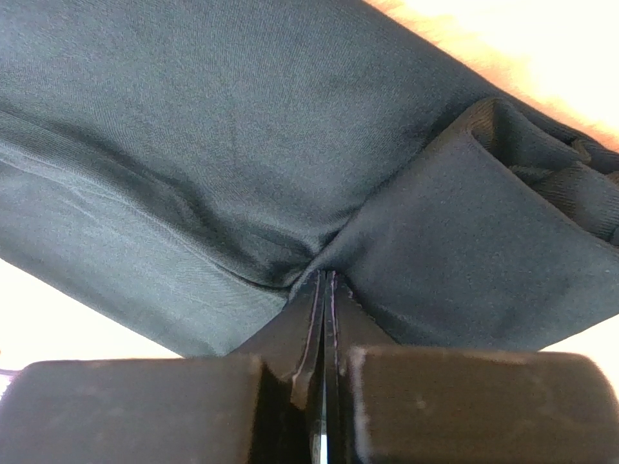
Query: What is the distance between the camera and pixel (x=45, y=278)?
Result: 23.7 cm
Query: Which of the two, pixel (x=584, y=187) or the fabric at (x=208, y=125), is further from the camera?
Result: the fabric at (x=208, y=125)
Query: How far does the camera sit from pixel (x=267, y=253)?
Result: 15.5 cm
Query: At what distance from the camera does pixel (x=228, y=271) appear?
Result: 16.3 cm
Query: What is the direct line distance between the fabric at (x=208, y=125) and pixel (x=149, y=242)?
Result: 7.7 cm
